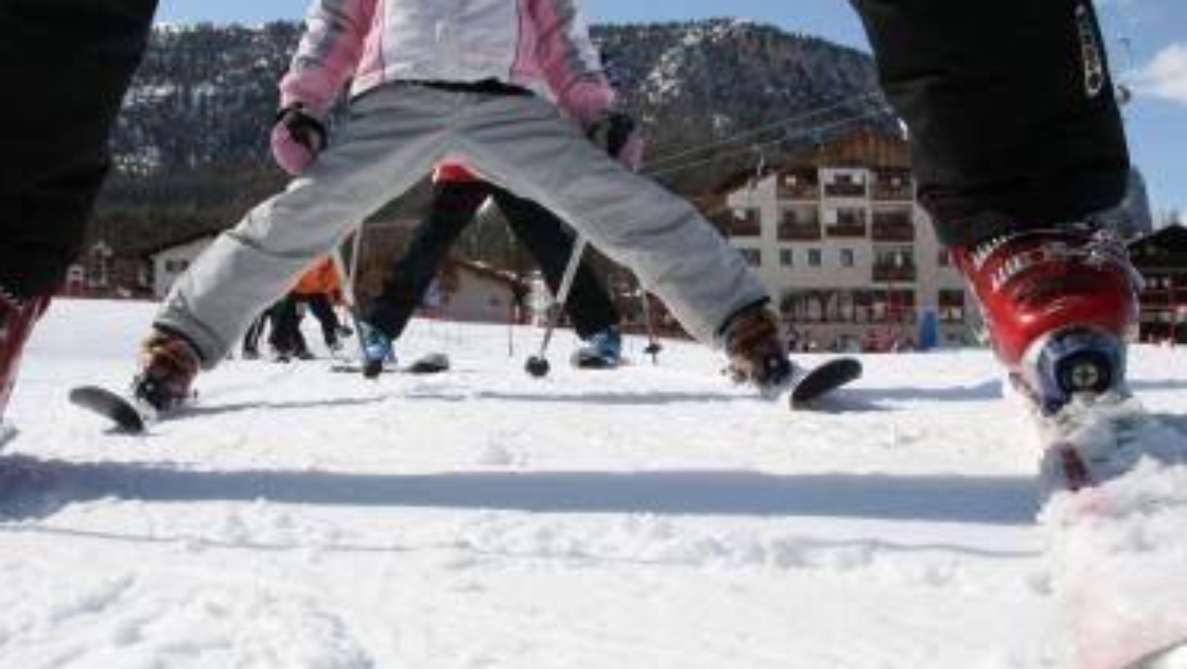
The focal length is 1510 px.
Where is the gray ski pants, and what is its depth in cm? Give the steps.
Position in the image: (494, 154)
Edges: (176, 281), (711, 224)
Size in the image = sqrt((711 - 176)^2 + (281 - 224)^2) = 538 px
True size ≈ 100.4 cm
Distance from the camera = focal length * true size / size in the image = 1510 * 100.4 / 538 = 281.8 cm
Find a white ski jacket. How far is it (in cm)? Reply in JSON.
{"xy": [447, 4], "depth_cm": 309.0}
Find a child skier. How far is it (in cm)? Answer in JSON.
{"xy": [453, 90], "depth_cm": 298.7}
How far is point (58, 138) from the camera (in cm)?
156.0
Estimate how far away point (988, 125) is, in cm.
142.1
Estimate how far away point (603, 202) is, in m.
2.856
